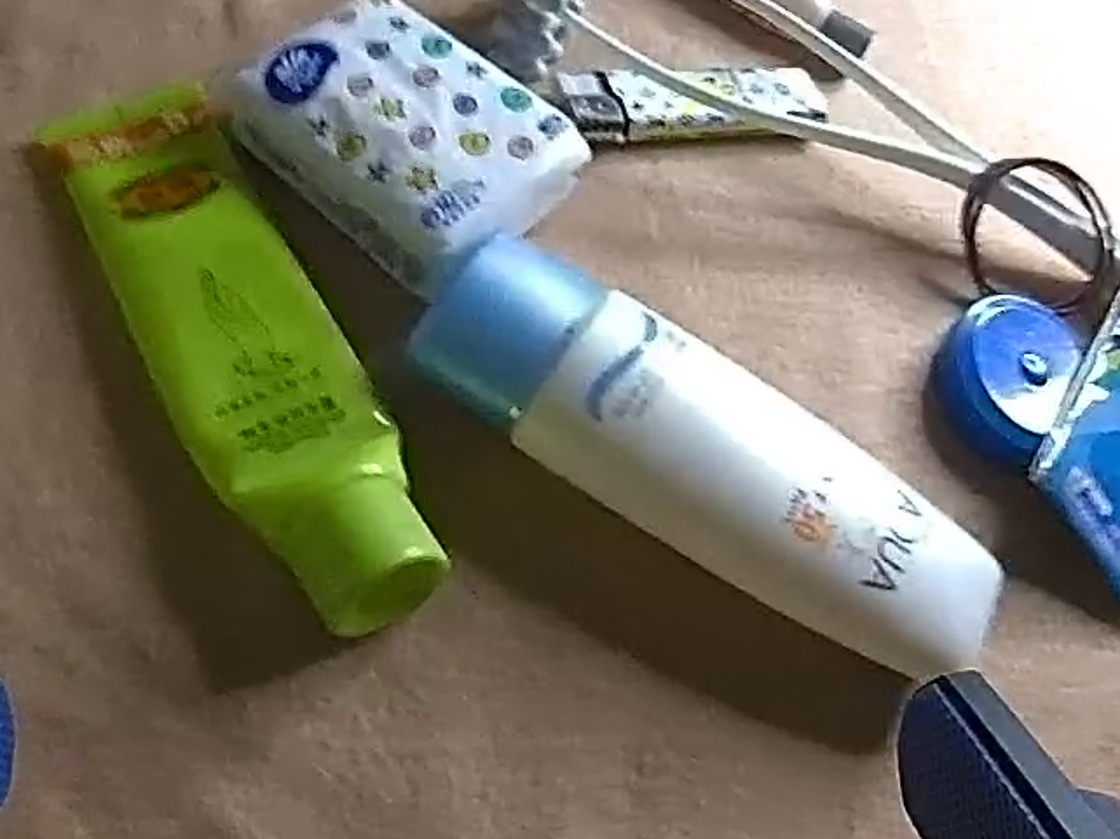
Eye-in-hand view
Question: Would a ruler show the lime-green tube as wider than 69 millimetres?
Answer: No

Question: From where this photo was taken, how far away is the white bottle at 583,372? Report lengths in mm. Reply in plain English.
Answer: Looks like 222 millimetres.

